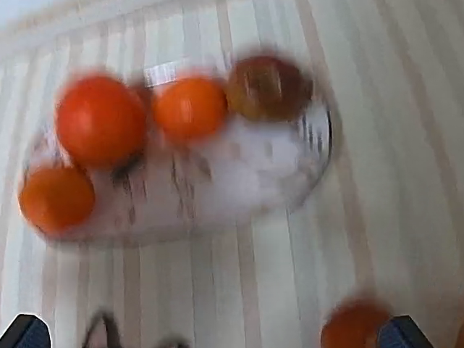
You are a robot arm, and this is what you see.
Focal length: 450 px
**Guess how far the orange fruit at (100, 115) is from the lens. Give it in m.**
0.34 meters

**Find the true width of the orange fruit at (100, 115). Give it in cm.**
8 centimeters

